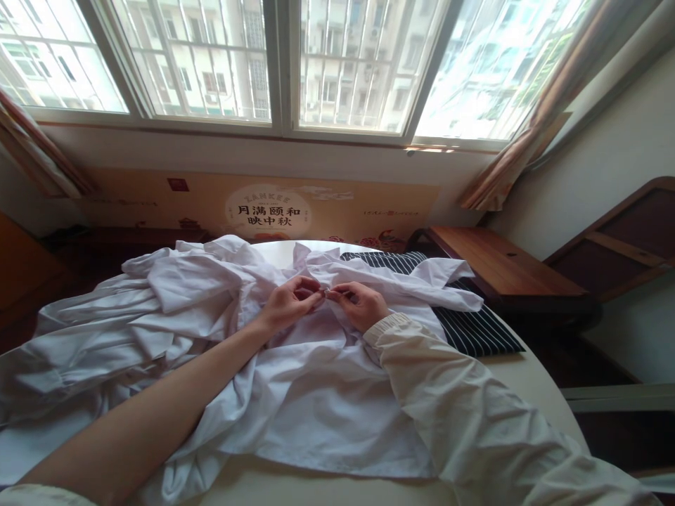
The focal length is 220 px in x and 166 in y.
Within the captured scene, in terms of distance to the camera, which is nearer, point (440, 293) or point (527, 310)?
point (440, 293)

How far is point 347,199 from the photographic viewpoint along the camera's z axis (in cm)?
140.5

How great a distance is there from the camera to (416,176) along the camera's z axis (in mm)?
1368

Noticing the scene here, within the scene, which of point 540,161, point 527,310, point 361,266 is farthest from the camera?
point 540,161

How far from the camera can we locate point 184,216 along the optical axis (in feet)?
4.57

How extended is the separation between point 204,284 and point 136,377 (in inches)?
7.16

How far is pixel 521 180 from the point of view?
4.465 feet

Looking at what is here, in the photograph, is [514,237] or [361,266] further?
[514,237]

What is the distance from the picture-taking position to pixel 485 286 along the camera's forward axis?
1.00 metres

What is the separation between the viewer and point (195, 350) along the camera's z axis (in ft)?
1.13

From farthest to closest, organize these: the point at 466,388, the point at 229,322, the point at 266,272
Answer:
the point at 266,272
the point at 229,322
the point at 466,388

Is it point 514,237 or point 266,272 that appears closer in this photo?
point 266,272

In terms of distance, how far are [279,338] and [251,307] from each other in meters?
0.09

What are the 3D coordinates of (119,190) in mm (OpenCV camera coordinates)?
(-1277, -484, 1220)

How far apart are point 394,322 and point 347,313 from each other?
79mm

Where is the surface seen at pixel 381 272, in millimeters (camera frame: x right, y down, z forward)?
(105, 63, 551)

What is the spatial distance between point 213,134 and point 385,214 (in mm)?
1155

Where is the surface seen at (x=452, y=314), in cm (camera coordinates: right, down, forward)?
(22.9, 16.4, 46.2)

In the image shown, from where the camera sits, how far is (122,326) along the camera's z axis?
0.999 ft

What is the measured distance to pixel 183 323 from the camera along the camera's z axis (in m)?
0.33

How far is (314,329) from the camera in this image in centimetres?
41.1

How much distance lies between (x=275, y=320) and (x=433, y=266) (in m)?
0.40

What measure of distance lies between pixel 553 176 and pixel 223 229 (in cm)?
200.2
